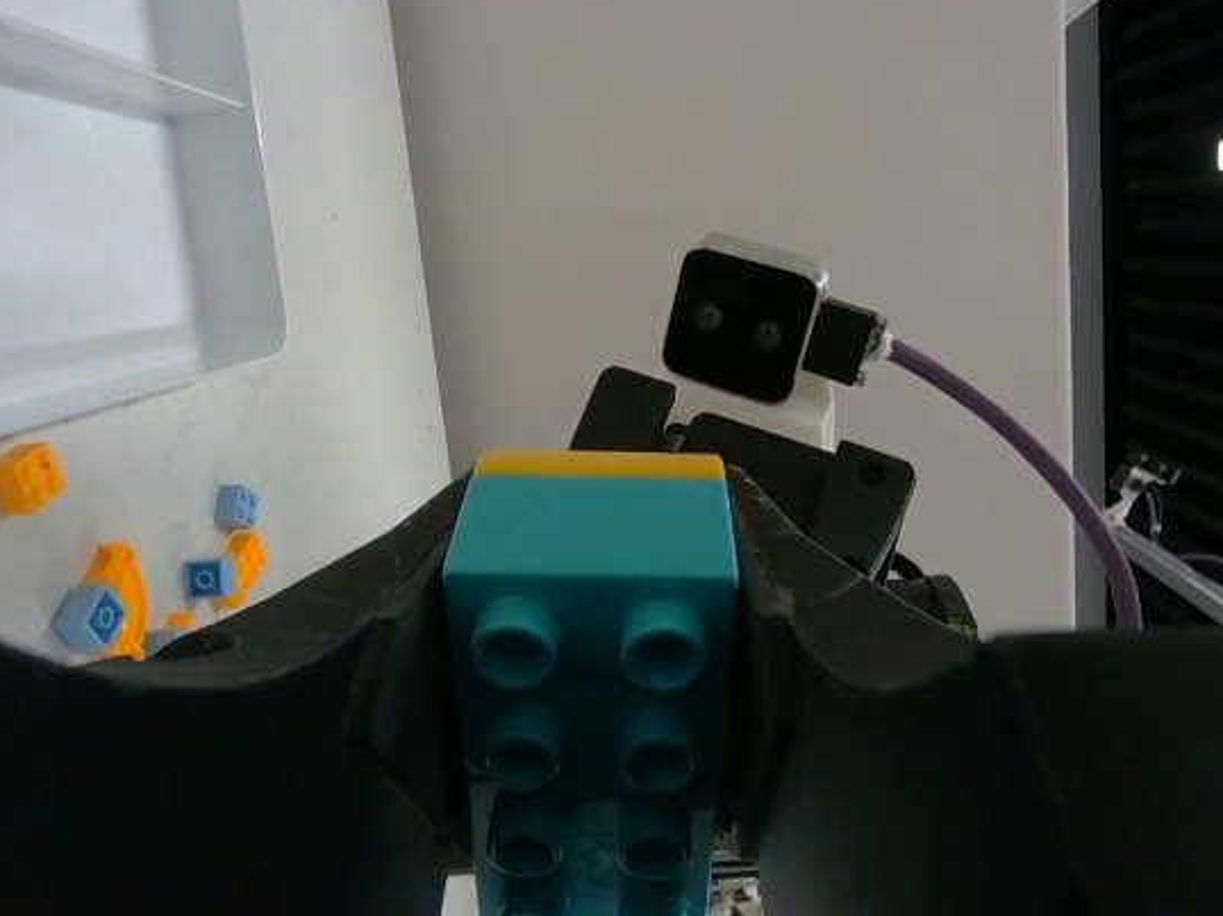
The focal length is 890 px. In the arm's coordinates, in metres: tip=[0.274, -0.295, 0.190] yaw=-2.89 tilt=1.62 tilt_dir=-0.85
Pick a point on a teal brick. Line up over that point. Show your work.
Teal brick: pixel (594, 553)
Spot straight below the gripper: left of the picture
Gap right in the picture ≈ -0.016 m, ignoring height (the point only appears right of the landing spot because of the viewpoint)
Gap up in the picture ≈ -0.045 m
Picture right, in the arm's axes = (cos(yaw), sin(yaw)) = (cos(-2.89), sin(-2.89)) = (-0.969, -0.249)
Picture up, in the arm's axes = (-sin(yaw), cos(yaw)) = (0.249, -0.969)
Move = gap right * picture right + gap up * picture up = -0.016 * (-0.969, -0.249) + (-0.045) * (0.249, -0.969) = (0.004, 0.048) m
Goal = tip + move = (0.274, -0.295) + (0.004, 0.048) = (0.278, -0.247) m
Distance to move = sqrt(0.004^2 + 0.048^2) = 0.048 m
Lined up to begin with (within 0.02 m)? 0.048 >= 0.02, so no
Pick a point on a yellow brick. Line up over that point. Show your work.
Yellow brick: pixel (598, 467)
Spot straight below the gripper: left of the picture
Gap right in the picture ≈ -0.016 m, ignoring height (the point only appears right of the landing spot because of the viewpoint)
Gap up in the picture ≈ -0.024 m
Picture right, in the arm's axes = (cos(yaw), sin(yaw)) = (cos(-2.89), sin(-2.89)) = (-0.969, -0.249)
Picture up, in the arm's axes = (-sin(yaw), cos(yaw)) = (0.249, -0.969)
Move = gap right * picture right + gap up * picture up = -0.016 * (-0.969, -0.249) + (-0.024) * (0.249, -0.969) = (0.010, 0.027) m
Goal = tip + move = (0.274, -0.295) + (0.010, 0.027) = (0.284, -0.268) m
Distance to move = sqrt(0.010^2 + 0.027^2) = 0.029 m
Lined up to begin with (within 0.02 m)? 0.029 >= 0.02, so no
